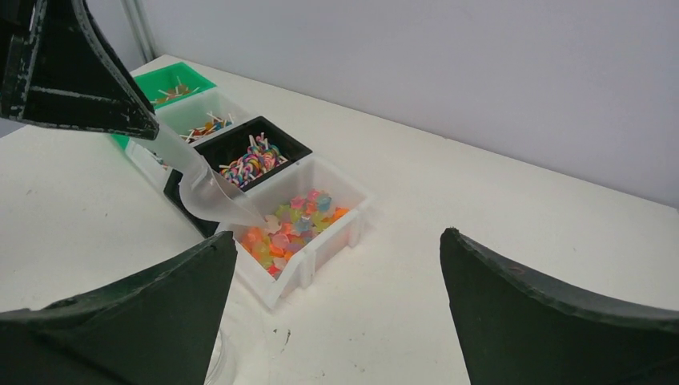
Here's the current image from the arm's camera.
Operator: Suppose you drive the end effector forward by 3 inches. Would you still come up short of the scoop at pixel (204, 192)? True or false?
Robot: True.
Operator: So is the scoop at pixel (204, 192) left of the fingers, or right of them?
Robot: Left.
